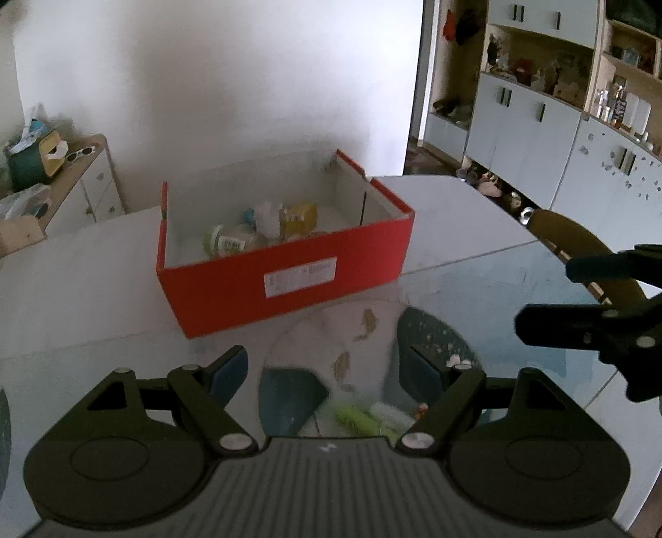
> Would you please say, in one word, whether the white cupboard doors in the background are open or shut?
Shut
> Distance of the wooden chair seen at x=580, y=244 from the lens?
about 0.496 meters
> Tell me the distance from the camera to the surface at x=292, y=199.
about 0.487 meters
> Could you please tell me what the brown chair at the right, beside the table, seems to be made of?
Wood
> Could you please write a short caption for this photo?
A robot gripper faces a table holding a red and white box with a few small items inside.
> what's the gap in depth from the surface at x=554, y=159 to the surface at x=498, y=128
about 0.379 meters
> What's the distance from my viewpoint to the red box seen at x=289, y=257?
about 0.291 meters
